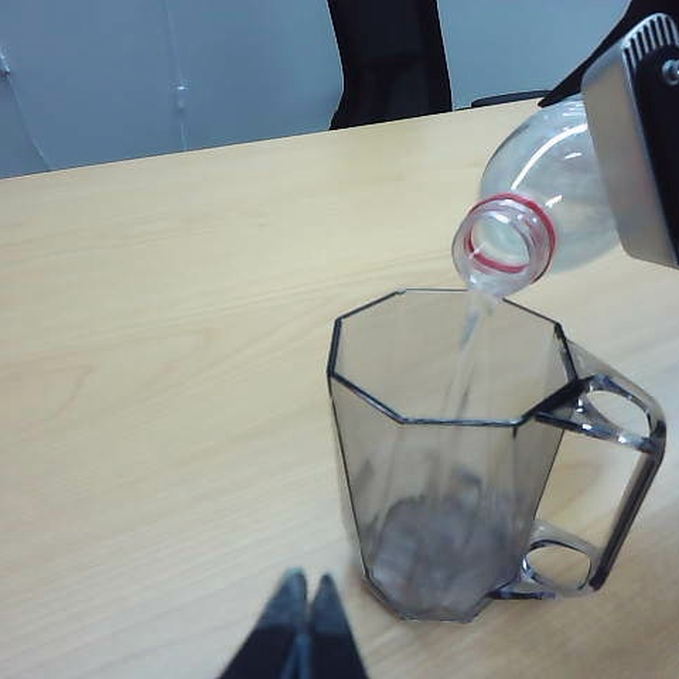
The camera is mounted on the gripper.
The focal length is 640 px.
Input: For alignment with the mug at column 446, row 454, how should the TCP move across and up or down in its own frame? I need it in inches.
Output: right by 1.2, down by 1.6
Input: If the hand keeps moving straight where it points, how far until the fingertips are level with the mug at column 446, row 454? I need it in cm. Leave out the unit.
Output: 8.2
